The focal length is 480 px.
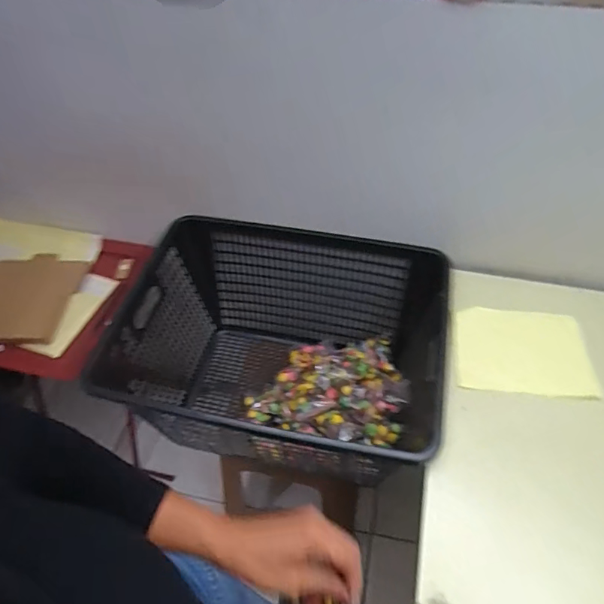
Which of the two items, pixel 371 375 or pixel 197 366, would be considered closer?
pixel 371 375

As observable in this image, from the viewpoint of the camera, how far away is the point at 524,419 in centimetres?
74.7

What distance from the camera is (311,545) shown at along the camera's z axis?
0.418 m

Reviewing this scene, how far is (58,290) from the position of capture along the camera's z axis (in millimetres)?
1071

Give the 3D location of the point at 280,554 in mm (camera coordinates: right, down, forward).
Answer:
(-18, 216, 413)

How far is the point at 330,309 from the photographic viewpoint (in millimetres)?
1100

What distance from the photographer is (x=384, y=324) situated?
1.077 m

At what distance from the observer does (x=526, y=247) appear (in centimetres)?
95.5

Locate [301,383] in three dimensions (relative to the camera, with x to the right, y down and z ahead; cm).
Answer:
(-0.1, 17.0, 100.9)

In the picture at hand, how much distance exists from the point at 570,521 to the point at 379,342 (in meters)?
0.491

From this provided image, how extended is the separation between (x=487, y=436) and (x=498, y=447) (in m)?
0.023

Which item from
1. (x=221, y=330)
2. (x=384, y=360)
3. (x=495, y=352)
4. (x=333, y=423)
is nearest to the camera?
(x=495, y=352)

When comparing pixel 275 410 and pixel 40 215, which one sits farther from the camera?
pixel 40 215

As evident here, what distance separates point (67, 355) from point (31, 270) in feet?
0.842

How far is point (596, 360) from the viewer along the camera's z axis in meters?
0.776

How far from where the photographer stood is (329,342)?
1.166 metres

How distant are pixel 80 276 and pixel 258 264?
0.400 m

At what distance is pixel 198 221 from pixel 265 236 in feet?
0.474

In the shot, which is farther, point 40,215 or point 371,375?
point 40,215

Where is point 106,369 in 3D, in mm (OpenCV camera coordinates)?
(-358, 123, 883)

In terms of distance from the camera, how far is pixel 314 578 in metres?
0.416

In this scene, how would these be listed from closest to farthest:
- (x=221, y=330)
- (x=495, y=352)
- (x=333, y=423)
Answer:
(x=495, y=352)
(x=333, y=423)
(x=221, y=330)

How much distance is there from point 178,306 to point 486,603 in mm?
766
